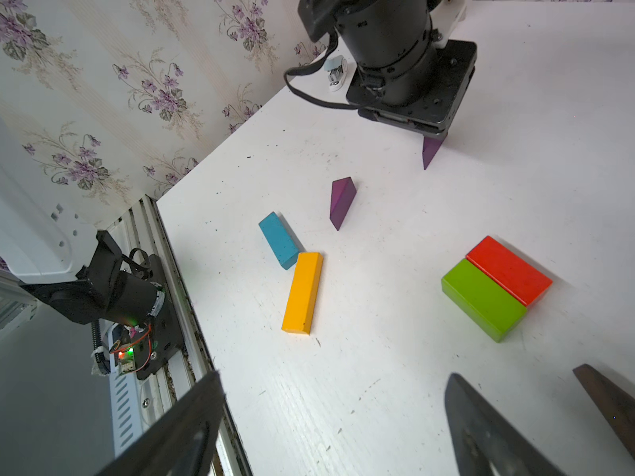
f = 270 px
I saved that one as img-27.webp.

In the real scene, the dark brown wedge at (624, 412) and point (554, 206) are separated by seven inches, point to point.
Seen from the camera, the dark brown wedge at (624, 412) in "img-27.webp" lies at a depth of six inches.
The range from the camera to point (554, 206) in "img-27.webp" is ten inches.
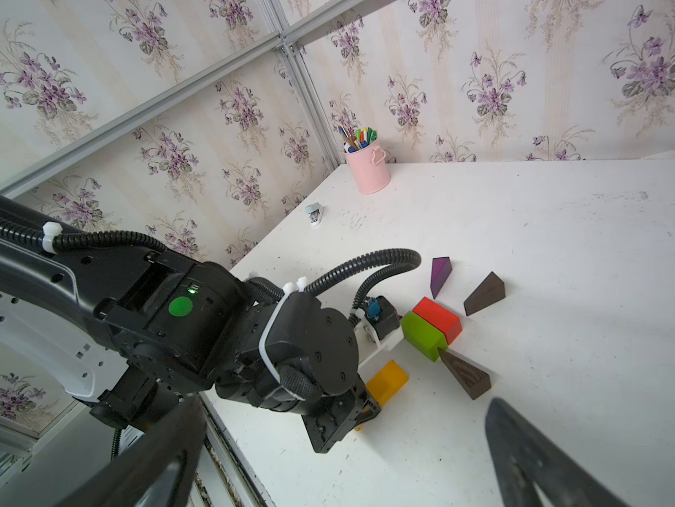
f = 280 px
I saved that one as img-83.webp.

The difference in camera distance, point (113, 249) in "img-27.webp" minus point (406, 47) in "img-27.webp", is seven inches.
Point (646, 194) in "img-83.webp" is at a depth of seventeen inches.
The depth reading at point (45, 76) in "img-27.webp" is eighteen inches.
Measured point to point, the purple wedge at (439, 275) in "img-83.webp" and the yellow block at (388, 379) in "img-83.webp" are seven inches apart.
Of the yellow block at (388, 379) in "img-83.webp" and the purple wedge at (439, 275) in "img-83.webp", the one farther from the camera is the purple wedge.
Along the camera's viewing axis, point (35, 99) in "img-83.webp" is twenty inches out.
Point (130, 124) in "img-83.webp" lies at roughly twenty-four inches from the camera.
